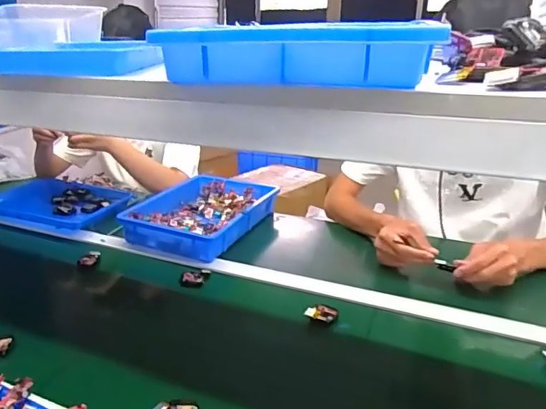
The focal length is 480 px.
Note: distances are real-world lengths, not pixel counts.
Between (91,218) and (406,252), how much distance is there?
2.136 ft

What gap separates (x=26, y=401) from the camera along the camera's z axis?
540 mm

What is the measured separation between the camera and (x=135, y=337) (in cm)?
142.8

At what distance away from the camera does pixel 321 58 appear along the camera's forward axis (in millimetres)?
348

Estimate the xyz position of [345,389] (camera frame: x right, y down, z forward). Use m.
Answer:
(0.105, 0.283, 0.799)

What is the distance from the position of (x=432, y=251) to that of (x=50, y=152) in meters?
0.972

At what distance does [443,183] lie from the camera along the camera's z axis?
1095 mm

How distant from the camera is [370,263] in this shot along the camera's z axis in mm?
985

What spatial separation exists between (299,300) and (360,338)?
0.108m

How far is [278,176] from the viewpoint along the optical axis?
8.812ft

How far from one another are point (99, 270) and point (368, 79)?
104.6 cm

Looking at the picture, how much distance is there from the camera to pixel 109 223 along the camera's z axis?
1.058 m

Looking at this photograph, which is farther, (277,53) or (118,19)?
(118,19)

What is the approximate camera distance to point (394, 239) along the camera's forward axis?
0.916 m

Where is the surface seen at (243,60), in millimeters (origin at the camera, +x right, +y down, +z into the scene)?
(-24, -111, 360)

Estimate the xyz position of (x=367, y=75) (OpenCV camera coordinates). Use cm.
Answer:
(6.5, -9.2, 34.8)

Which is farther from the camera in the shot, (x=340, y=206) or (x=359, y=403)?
(x=340, y=206)

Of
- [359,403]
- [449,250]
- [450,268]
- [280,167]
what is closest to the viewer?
[359,403]

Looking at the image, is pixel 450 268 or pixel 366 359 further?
pixel 450 268

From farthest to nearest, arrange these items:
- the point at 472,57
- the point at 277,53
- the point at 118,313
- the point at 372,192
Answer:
the point at 372,192 > the point at 118,313 > the point at 472,57 > the point at 277,53

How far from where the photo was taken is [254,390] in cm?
77.9

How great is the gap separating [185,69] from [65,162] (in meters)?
1.097

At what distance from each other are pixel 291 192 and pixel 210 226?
1.537 meters
